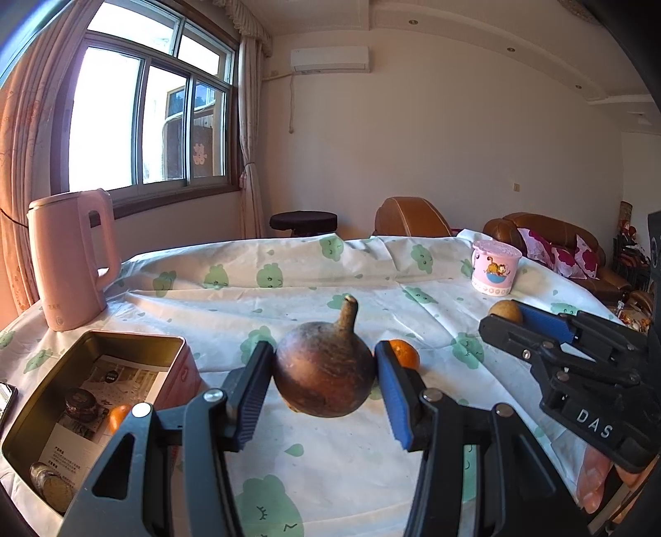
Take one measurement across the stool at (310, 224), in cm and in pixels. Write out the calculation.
Physical size ~ 58.4 cm
Edges: (269, 224), (337, 224)
Apparent size = 337 - 269 = 68 px
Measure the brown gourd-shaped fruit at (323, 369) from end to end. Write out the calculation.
Physical size ~ 4.4 cm
Edges: (281, 397), (365, 343)
Apparent size = sqrt((365 - 281)**2 + (397 - 343)**2) = 100 px
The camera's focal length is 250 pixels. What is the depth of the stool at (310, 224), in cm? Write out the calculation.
Distance from the camera = focal length * physical size / apparent size = 250 * 58.4 / 68 = 214.7 cm
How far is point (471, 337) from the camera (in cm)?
27.2
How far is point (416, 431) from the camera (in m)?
0.064
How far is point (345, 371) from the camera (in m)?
0.098
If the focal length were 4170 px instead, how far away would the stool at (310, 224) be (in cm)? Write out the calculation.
Distance from the camera = focal length * physical size / apparent size = 4170 * 58.4 / 68 = 3581.3 cm
